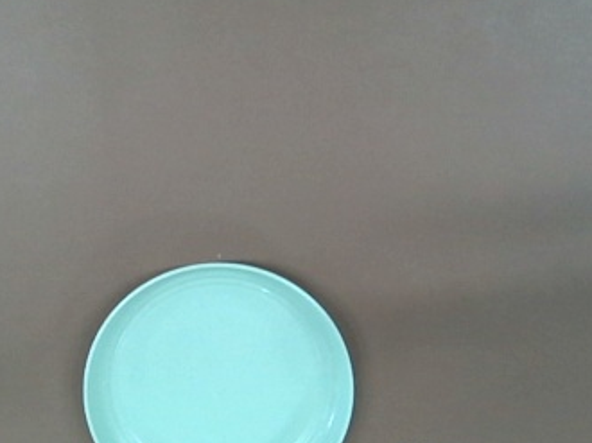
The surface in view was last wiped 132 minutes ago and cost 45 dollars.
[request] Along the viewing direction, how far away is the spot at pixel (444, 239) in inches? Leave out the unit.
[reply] 20.9
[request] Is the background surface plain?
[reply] Yes, the background surface is plain.
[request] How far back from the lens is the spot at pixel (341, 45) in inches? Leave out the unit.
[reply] 19.7
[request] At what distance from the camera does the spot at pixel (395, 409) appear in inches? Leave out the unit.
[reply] 21.6
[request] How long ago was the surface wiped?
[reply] The surface was last wiped 132 minutes ago.
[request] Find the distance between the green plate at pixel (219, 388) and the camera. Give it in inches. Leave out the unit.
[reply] 20.9
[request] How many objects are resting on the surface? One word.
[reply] One
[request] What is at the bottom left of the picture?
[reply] It is a mint-green plate.
